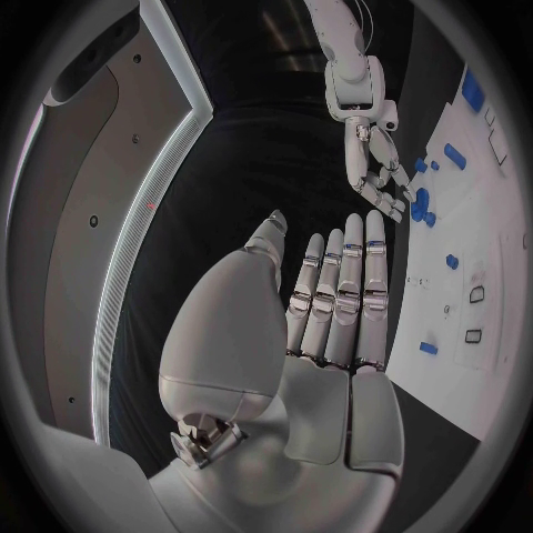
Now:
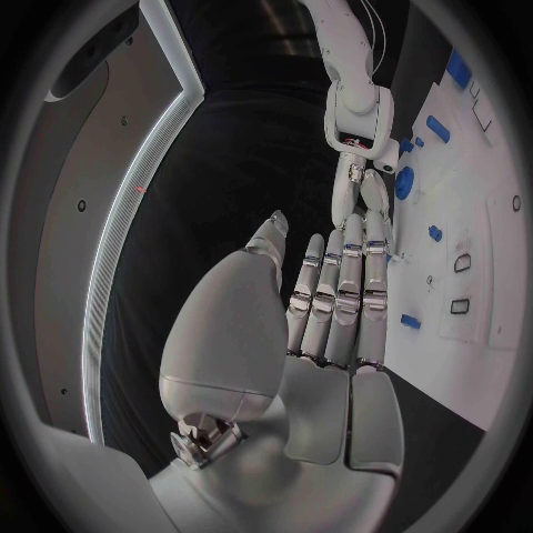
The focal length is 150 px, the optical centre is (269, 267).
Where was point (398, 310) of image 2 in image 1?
[416, 336]
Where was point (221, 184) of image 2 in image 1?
[232, 203]
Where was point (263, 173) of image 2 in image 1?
[274, 191]
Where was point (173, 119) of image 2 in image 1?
[183, 137]
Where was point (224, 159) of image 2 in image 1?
[235, 177]
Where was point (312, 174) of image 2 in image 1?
[323, 191]
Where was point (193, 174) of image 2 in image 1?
[204, 192]
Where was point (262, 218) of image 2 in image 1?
hidden
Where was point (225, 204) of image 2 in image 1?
[237, 223]
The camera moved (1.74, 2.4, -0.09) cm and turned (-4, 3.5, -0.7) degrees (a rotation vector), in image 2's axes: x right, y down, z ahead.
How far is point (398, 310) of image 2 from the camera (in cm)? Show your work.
In image 1: (416, 336)
Lens distortion: too large to triangulate
Estimated depth ≈ 19.4 cm
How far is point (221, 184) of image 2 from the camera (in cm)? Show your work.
In image 1: (232, 203)
Lens distortion: too large to triangulate
Estimated depth ≈ 78.1 cm
